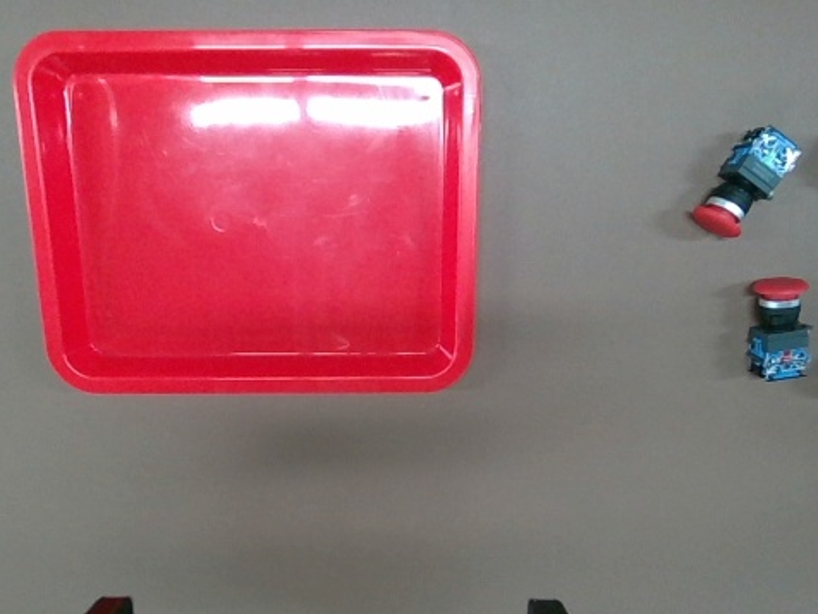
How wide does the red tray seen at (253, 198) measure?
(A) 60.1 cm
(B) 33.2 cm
B
